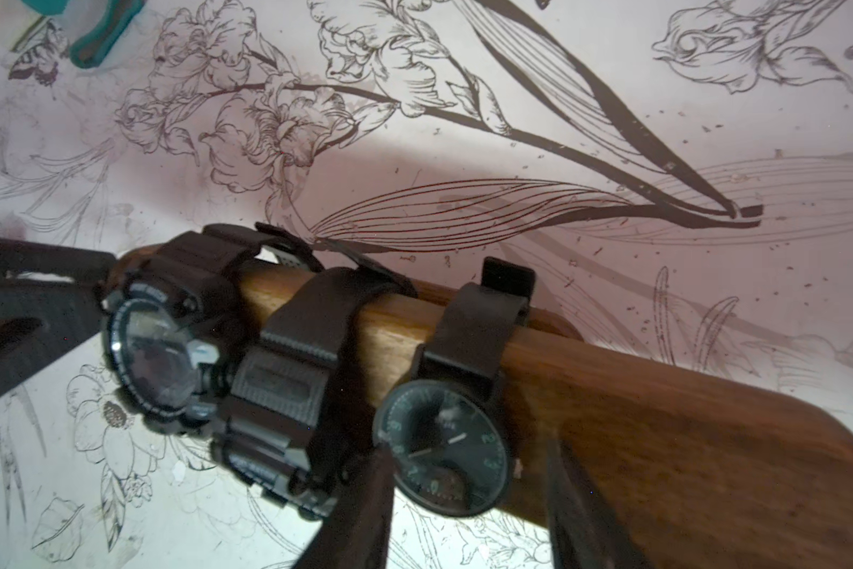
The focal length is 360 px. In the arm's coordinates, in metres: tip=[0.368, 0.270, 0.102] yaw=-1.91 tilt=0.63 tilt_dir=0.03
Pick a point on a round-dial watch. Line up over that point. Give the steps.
Round-dial watch: at (446, 452)
Spot straight below the gripper: (471, 464)
Error right in the picture ≈ -0.007 m
Error up in the picture ≈ 0.003 m
Picture right, in the arm's axes = (cos(yaw), sin(yaw)) = (cos(-1.91), sin(-1.91)) = (-0.333, -0.943)
Picture up, in the arm's axes = (-sin(yaw), cos(yaw)) = (0.943, -0.333)
Move = error right × picture right + error up × picture up = -0.007 × (-0.333, -0.943) + 0.003 × (0.943, -0.333) = (0.005, 0.006) m
Goal = tip + move = (0.368, 0.270) + (0.005, 0.006) = (0.373, 0.276) m
Distance to move = √(0.005² + 0.006²) = 0.008 m
Lined up before the move (within 0.02 m)? 0.008 < 0.02, so yes
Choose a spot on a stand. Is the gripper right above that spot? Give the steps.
Stand: at (688, 443)
Spot straight below the gripper: (471, 464)
Error right in the picture ≈ 0.052 m
Error up in the picture ≈ 0.008 m
Picture right, in the arm's axes = (cos(yaw), sin(yaw)) = (cos(-1.91), sin(-1.91)) = (-0.333, -0.943)
Picture up, in the arm's axes = (-sin(yaw), cos(yaw)) = (0.943, -0.333)
Move = error right × picture right + error up × picture up = 0.052 × (-0.333, -0.943) + 0.008 × (0.943, -0.333) = (-0.010, -0.052) m
Goal = tip + move = (0.368, 0.270) + (-0.010, -0.052) = (0.358, 0.218) m
Distance to move = √((-0.010)² + (-0.052)²) = 0.053 m
Lined up (within 0.02 m)? 0.053 ≥ 0.02, so no
